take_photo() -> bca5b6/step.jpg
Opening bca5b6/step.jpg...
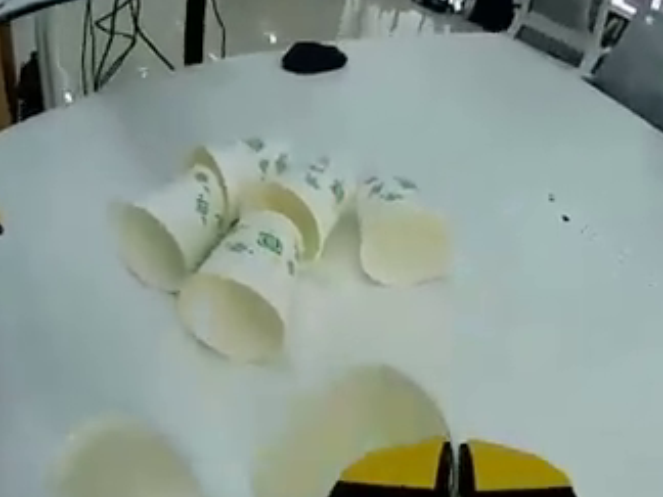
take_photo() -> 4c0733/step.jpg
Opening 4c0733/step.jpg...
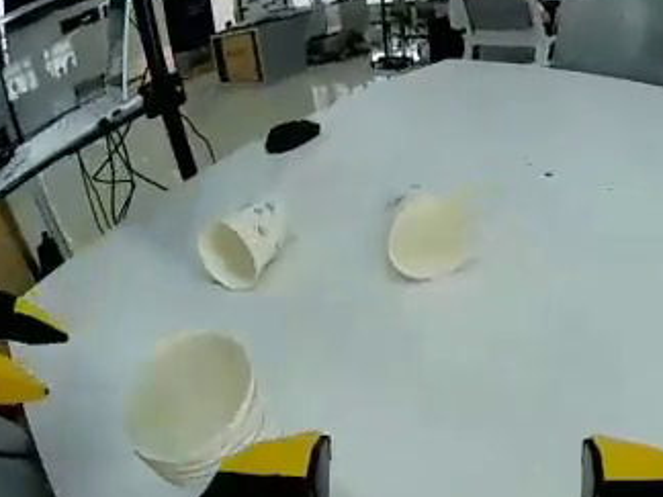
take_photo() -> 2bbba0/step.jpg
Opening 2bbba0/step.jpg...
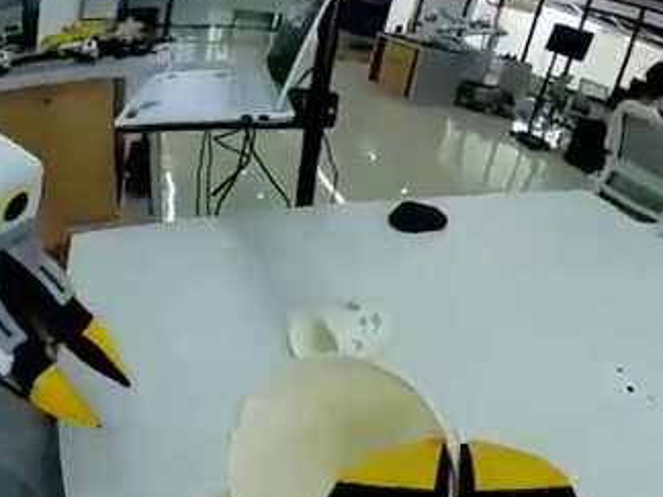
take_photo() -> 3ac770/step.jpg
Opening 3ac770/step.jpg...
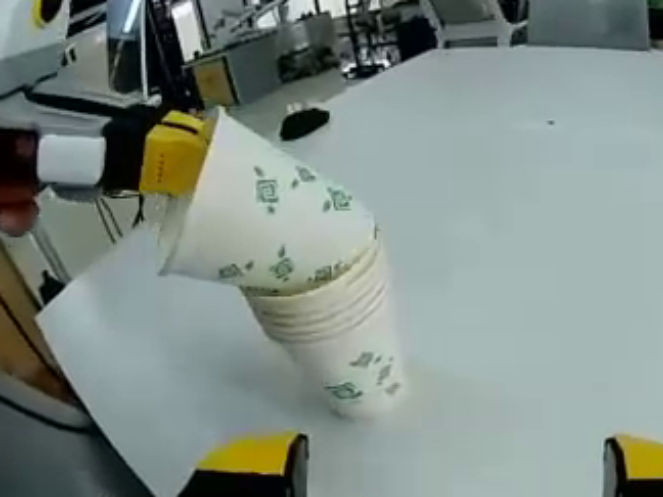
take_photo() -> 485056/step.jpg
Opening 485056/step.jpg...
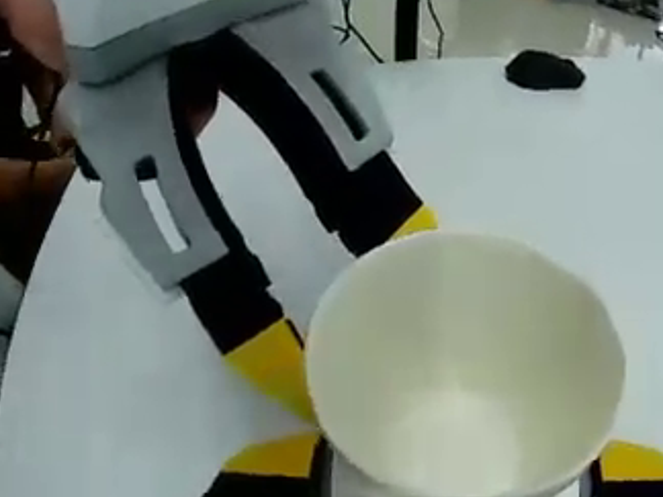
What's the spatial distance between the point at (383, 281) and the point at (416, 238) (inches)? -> 0.5 inches
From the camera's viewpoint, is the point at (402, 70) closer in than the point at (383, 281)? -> no
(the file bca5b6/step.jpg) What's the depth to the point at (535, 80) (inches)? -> 29.4 inches
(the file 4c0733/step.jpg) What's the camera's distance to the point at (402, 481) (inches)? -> 9.0 inches
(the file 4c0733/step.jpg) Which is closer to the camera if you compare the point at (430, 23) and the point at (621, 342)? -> the point at (621, 342)
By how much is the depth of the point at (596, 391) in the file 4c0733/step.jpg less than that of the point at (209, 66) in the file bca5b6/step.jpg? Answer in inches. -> 13.6 inches
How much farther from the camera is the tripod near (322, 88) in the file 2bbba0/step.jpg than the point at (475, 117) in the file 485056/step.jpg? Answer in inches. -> 13.1 inches
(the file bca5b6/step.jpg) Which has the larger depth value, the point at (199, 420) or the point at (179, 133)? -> the point at (179, 133)
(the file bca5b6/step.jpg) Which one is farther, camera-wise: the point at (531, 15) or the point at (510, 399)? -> the point at (531, 15)
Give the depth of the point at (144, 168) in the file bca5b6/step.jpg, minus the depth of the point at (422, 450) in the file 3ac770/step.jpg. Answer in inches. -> 7.4 inches
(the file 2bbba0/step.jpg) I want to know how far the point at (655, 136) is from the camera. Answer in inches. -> 61.1 inches
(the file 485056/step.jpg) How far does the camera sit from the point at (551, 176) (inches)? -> 12.4 inches
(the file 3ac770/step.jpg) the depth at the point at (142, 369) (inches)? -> 13.9 inches
